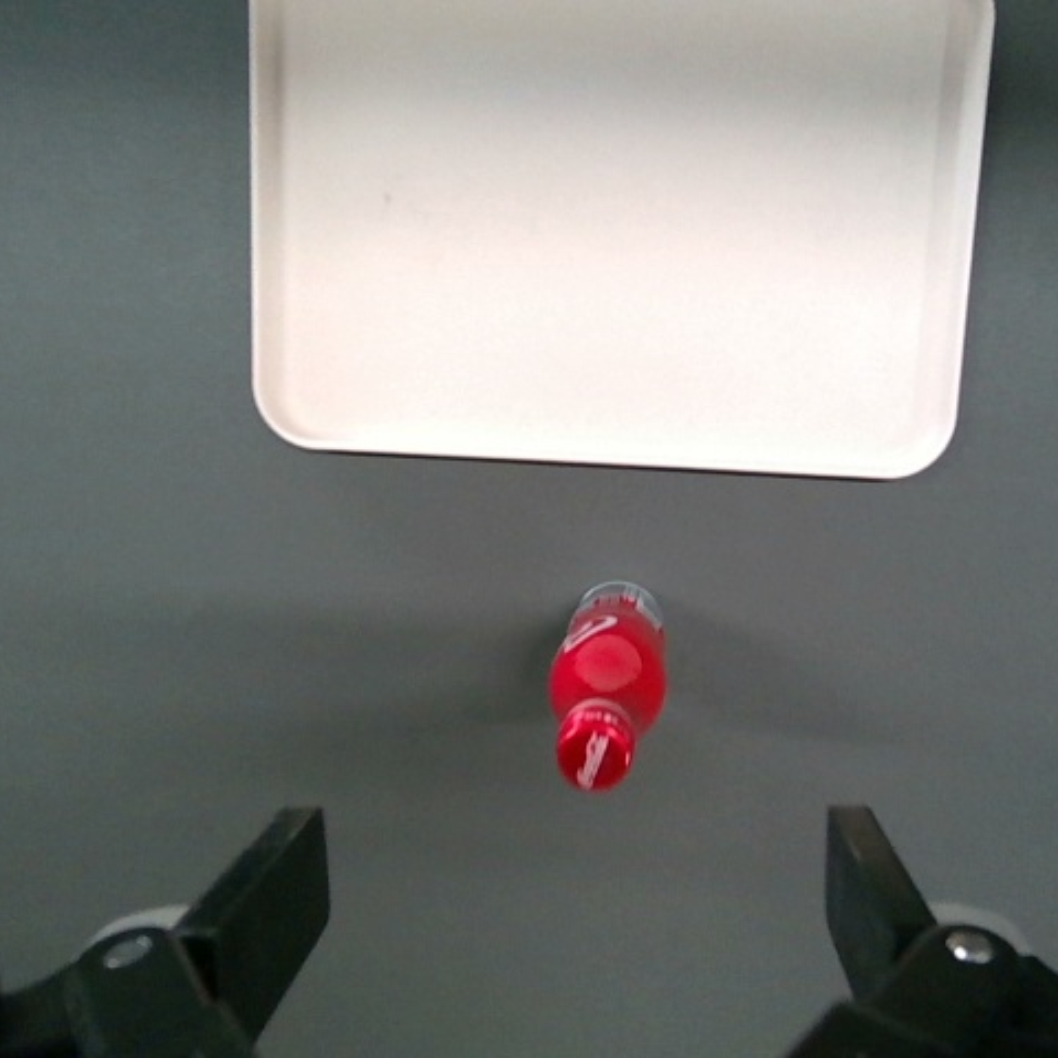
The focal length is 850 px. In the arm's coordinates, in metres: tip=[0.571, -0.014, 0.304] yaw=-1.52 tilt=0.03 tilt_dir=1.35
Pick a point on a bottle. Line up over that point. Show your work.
Bottle: pixel (611, 688)
Going straight down, the gripper lands at: (623, 560)
Error right in the picture ≈ -0.002 m
Error up in the picture ≈ -0.030 m
Picture right, in the arm's axes = (cos(yaw), sin(yaw)) = (cos(-1.52), sin(-1.52)) = (0.051, -0.999)
Picture up, in the arm's axes = (-sin(yaw), cos(yaw)) = (0.999, 0.051)
Move = error right · picture right + error up · picture up = -0.002 · (0.051, -0.999) + (-0.030) · (0.999, 0.051) = (-0.030, 0.000) m
Target = tip + move = (0.571, -0.014) + (-0.030, 0.000) = (0.541, -0.014) m
Distance to move = √((-0.030)² + 0.000²) = 0.030 m
Lined up to begin with (within 0.02 m)? 0.030 ≥ 0.02, so no
